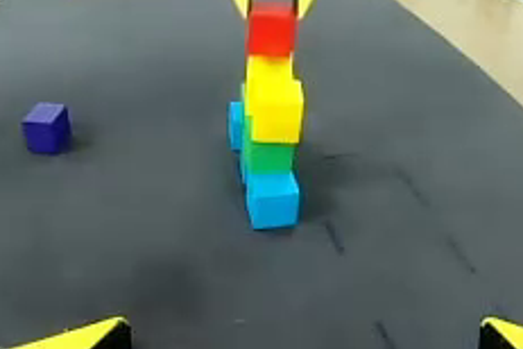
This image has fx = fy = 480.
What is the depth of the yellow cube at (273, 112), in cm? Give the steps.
Actual size ≈ 4.0 cm
Edge pixels: (273, 80), (273, 143)
Size in the image = 143 - 80 = 63 px
Depth = focal length · actual size / size in the image = 480 · 4.0 / 63 = 30.5 cm
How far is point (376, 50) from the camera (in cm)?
59.4
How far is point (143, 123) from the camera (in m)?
0.405
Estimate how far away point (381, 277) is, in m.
0.298
